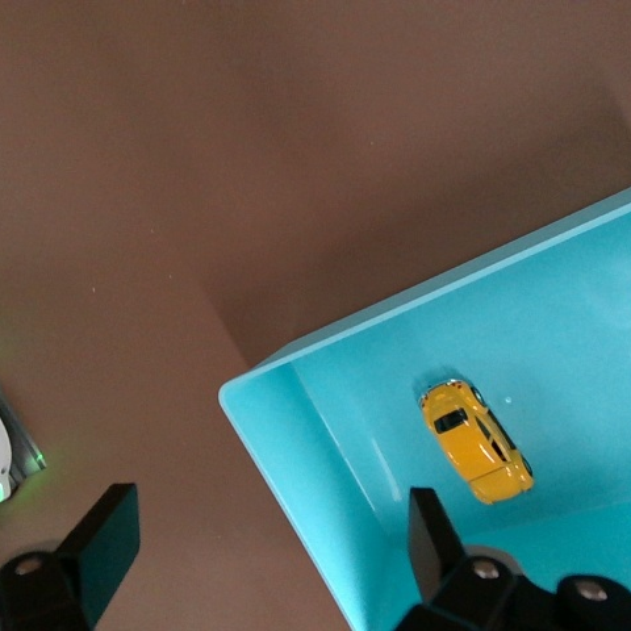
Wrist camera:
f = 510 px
[INFO] car in frame: Yes
[INFO] tape (x, y): Can't see any tape
[INFO] the bin at pixel (334, 434) L-R distance from jaws (inches): right 1.4
